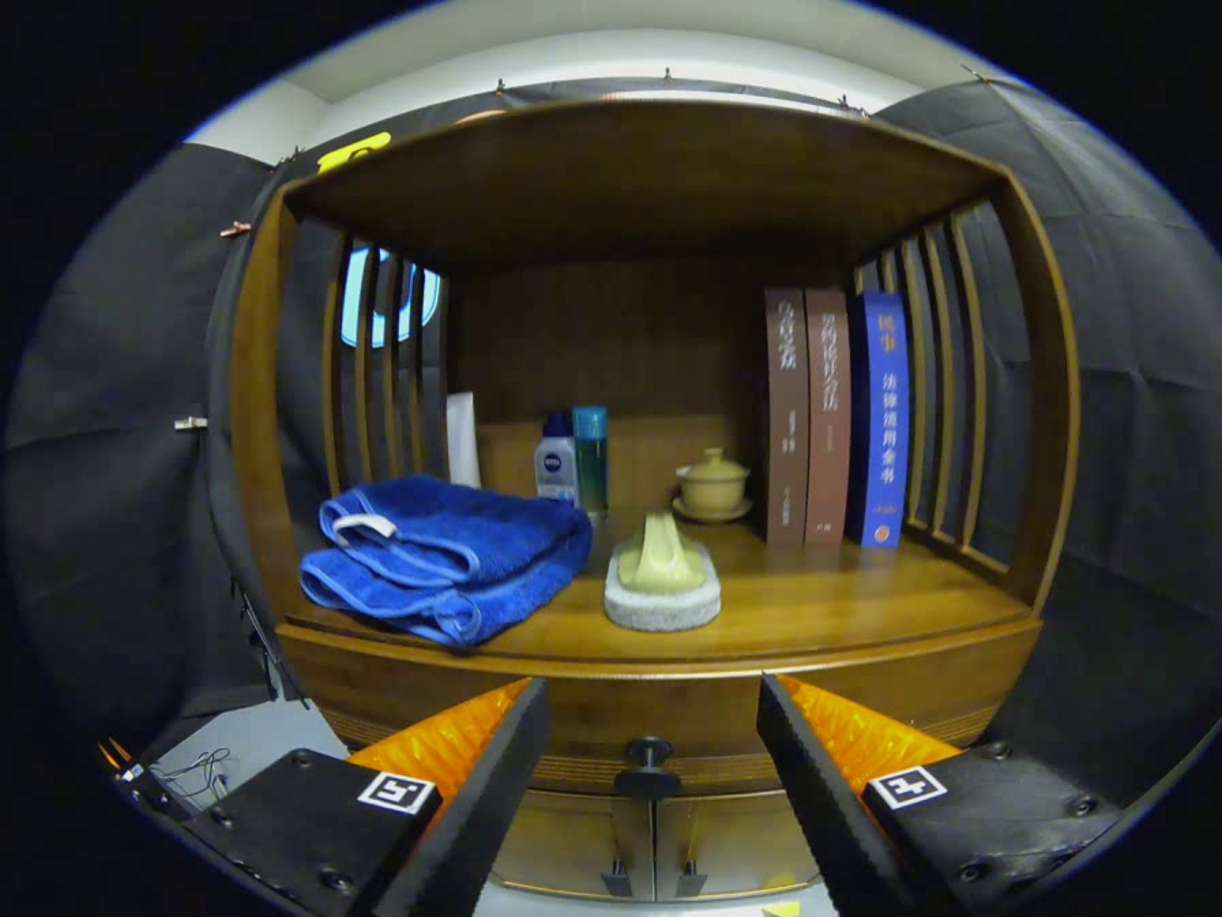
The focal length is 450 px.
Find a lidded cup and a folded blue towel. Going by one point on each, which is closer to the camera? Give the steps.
Lidded cup: pixel (713, 485), depth: about 45.5 cm
Folded blue towel: pixel (446, 556), depth: about 25.8 cm
Depths: 25.8 < 45.5
Closer to the camera: folded blue towel
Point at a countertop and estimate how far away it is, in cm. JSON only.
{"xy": [848, 600], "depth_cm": 27.9}
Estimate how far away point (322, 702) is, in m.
0.234
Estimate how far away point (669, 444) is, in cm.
54.1
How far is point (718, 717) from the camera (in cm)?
21.9
